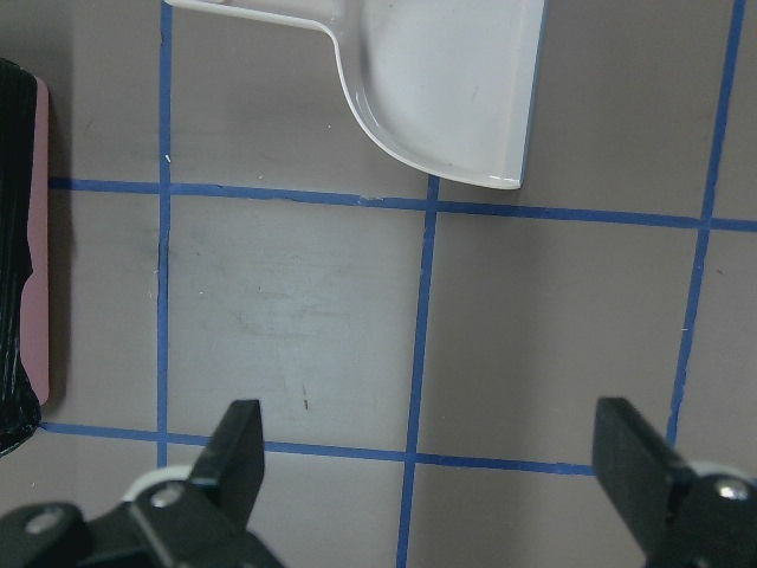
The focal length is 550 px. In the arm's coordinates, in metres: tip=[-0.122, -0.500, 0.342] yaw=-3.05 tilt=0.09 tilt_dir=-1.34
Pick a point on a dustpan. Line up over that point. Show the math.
Dustpan: at (438, 76)
Going straight down, the gripper lands at: (415, 280)
Gap right in the image ≈ 0.022 m
Gap up in the image ≈ 0.176 m
Image right, in the arm's axes = (cos(yaw), sin(yaw)) = (cos(-3.05), sin(-3.05)) = (-0.996, -0.091)
Image up, in the arm's axes = (-sin(yaw), cos(yaw)) = (0.091, -0.996)
Move = gap right * image right + gap up * image up = 0.022 * (-0.996, -0.091) + 0.176 * (0.091, -0.996) = (-0.006, -0.177) m
Goal = tip + move = (-0.122, -0.500) + (-0.006, -0.177) = (-0.128, -0.677) m
Length of the move = sqrt((-0.006)^2 + (-0.177)^2) = 0.177 m
Lined up before moving (within 0.02 m)? 0.177 >= 0.02, so no
